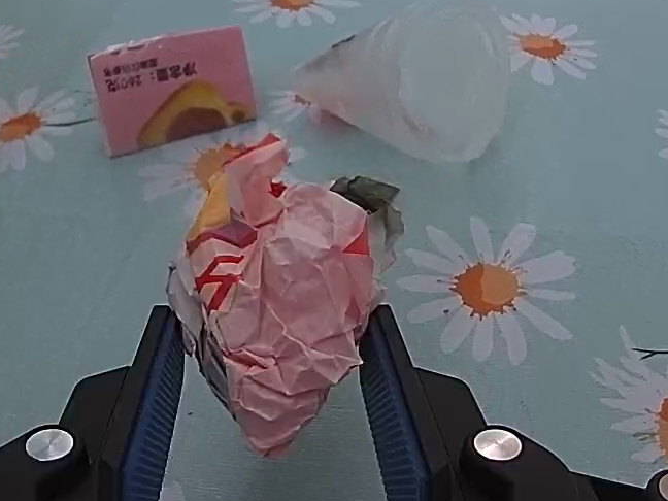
> Is the pink carton at column 166, row 89 too wide for the robot's fingers, which open to 2 cm? Return a boolean.
true
> Seen from the wrist camera, is moving the pink carton at column 166, row 89 toward the pink wrapper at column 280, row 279 a move to the right or to the left?
right
> To place the pink wrapper at the pink carton at column 166, row 89, would a person move it down or up in the picture?
up
